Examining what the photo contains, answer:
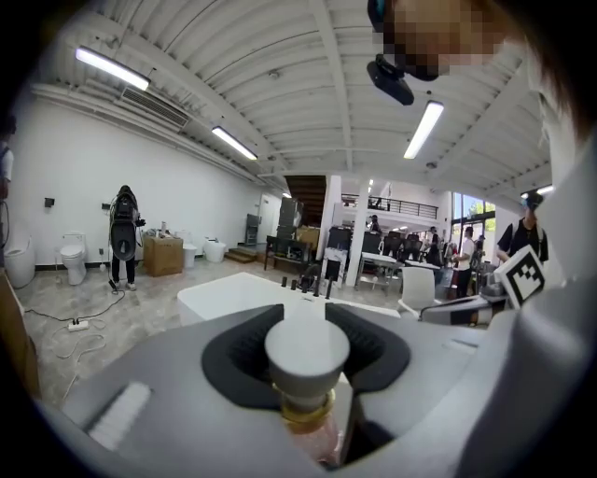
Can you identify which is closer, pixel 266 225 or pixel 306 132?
pixel 306 132

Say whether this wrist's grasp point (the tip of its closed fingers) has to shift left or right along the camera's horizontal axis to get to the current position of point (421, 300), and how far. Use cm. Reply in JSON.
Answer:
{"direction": "right", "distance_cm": 121.2}

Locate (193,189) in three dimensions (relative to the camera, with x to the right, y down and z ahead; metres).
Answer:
(-2.546, -1.135, 2.750)

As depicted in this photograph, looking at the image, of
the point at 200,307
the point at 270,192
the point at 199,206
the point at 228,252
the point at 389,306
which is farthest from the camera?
the point at 270,192

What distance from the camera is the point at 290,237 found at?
3.774 meters

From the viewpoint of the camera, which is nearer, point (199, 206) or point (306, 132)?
point (306, 132)

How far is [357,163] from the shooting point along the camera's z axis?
304.2cm

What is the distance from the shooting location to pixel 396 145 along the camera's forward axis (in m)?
1.987

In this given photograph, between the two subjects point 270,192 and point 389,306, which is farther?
point 270,192

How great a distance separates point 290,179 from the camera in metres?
4.225

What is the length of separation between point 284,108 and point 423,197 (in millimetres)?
9378

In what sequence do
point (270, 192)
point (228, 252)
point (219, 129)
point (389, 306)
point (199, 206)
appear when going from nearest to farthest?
1. point (219, 129)
2. point (389, 306)
3. point (199, 206)
4. point (228, 252)
5. point (270, 192)

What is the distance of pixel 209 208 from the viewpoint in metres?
3.259

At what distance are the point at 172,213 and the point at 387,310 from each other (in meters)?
3.908

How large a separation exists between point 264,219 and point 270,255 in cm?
244.6

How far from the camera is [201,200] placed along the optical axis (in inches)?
118.81

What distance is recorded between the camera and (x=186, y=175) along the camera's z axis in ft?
8.200

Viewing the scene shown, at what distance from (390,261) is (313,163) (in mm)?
2912

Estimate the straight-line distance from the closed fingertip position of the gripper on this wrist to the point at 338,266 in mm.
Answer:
2801

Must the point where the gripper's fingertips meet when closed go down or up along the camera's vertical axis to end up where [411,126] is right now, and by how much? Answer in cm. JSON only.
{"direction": "up", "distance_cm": 172.8}

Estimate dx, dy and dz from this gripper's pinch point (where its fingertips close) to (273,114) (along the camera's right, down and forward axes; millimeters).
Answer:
(-455, -2067, 1718)

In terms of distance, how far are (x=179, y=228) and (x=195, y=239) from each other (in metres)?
0.505

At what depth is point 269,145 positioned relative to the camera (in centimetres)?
268.6

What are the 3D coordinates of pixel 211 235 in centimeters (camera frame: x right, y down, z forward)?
(-243.9, -5.9, 342.9)

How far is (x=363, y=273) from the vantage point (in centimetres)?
334.5

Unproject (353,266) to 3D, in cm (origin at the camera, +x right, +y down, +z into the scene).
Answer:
(118.6, 65.7, 307.4)

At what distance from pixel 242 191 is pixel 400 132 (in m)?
4.381
